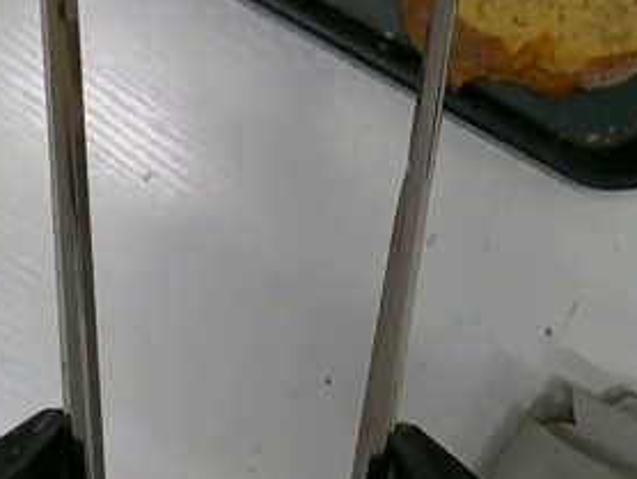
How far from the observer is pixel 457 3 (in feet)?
1.064

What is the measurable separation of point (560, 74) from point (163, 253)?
16.1 cm

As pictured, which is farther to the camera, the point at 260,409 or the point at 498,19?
the point at 260,409

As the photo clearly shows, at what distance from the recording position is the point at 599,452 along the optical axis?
35.5 cm

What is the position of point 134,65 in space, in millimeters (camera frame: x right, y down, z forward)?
(-70, -65, 343)

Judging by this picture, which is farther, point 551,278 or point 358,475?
point 551,278

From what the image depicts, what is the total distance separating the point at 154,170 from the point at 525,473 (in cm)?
18.6

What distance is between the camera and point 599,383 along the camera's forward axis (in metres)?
0.367

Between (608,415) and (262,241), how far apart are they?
152 millimetres

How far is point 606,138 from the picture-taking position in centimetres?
35.8

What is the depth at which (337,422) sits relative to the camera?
35.9 centimetres

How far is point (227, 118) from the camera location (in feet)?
1.138

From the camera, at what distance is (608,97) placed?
358 mm

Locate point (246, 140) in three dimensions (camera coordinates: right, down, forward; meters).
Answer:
(-0.028, -0.037, 0.348)

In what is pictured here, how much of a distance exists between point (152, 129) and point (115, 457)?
130 millimetres

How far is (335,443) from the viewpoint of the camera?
359 millimetres

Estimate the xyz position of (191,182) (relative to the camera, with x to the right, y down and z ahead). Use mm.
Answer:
(-49, -22, 347)

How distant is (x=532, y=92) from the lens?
1.165ft

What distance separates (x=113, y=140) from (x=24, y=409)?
0.112 m

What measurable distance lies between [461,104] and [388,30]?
4.0cm
